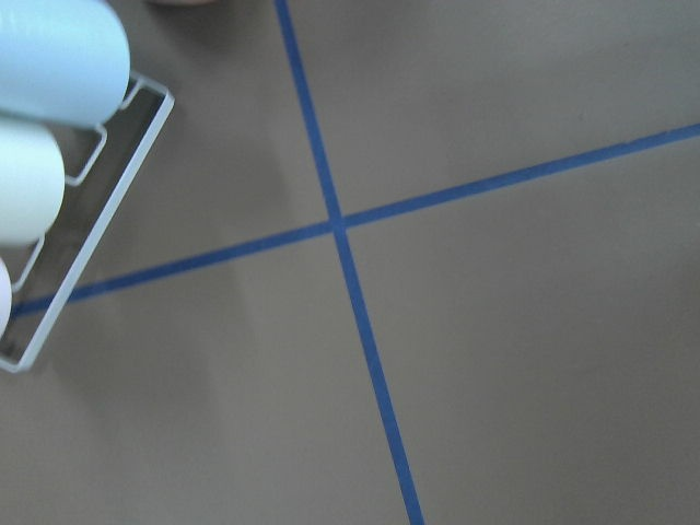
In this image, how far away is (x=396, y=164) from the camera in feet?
1.279

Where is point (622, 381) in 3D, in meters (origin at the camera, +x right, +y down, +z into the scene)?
(0.199, 0.084, 0.371)

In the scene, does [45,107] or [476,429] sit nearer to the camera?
[45,107]

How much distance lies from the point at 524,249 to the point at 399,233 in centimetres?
9.4

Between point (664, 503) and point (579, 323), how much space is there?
0.458ft

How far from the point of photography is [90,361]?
369mm

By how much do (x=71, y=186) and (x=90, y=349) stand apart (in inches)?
4.85

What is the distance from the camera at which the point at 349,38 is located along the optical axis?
0.402 meters

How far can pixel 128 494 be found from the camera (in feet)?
1.174

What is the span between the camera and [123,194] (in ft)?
1.256

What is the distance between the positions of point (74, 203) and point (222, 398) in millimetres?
183

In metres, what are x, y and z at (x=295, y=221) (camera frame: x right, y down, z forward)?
(-0.041, -0.033, 0.384)

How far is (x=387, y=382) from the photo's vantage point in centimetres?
36.9

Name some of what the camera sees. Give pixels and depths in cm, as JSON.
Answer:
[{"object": "cup rack", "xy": [105, 220], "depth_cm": 38.0}]

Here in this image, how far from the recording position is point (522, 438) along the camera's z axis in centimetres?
36.5

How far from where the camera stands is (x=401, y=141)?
39.2 centimetres

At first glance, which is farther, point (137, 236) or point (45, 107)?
point (137, 236)
